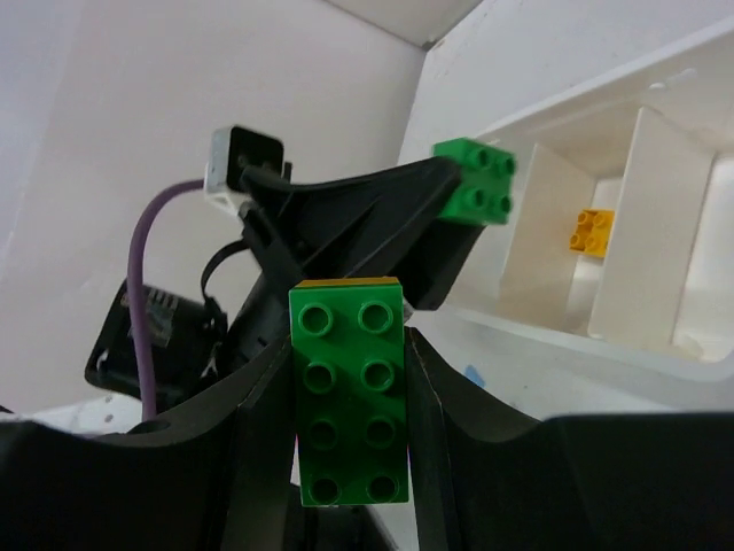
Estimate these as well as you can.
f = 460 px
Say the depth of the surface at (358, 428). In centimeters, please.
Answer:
roughly 12.9 cm
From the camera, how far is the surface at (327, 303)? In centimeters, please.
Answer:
roughly 12.5 cm
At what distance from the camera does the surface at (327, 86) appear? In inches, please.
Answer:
roughly 32.3 in
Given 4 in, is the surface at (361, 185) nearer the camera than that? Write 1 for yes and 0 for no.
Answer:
0
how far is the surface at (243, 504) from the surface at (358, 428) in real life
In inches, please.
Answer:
roughly 2.2 in
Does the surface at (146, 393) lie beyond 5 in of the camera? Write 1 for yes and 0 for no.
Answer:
1
